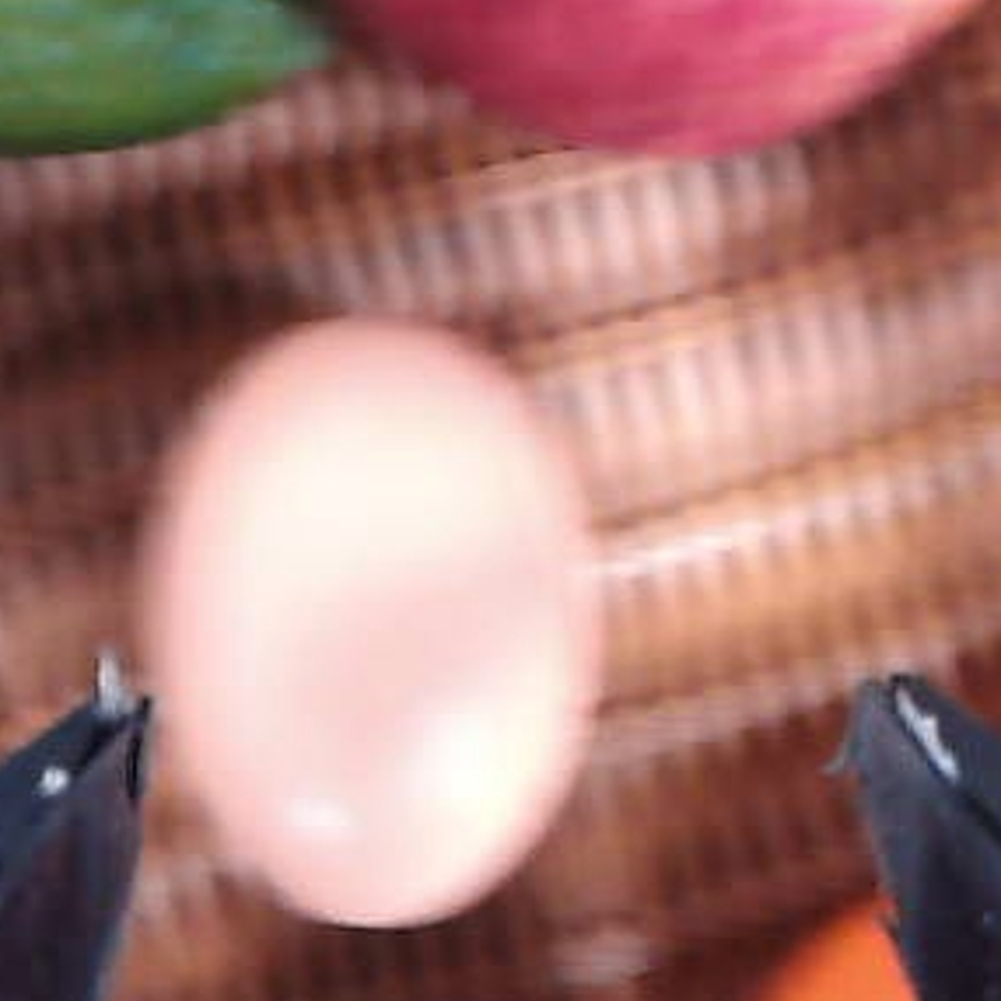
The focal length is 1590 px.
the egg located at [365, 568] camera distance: 14.6 centimeters.
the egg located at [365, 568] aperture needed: 4.4 centimeters.
